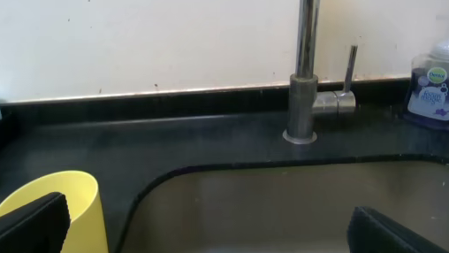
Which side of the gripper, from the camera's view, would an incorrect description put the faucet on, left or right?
Left

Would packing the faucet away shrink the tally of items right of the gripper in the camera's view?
Yes

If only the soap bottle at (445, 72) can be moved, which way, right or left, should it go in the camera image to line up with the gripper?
Left

